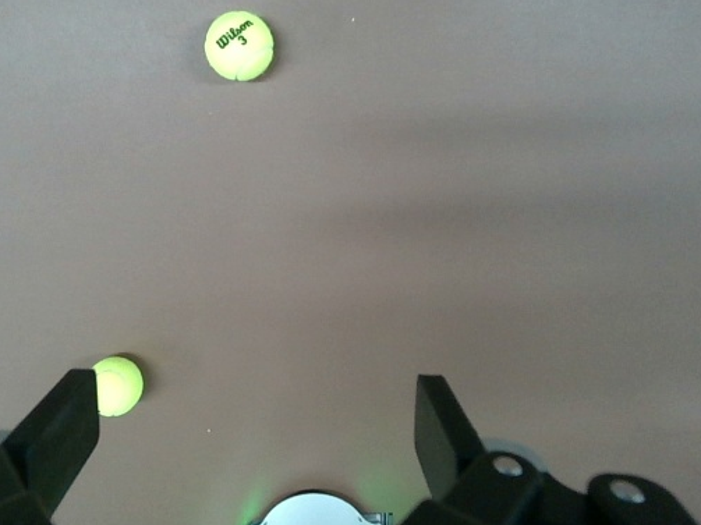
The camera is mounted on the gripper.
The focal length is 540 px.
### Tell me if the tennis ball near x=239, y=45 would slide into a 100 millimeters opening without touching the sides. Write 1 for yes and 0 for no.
1

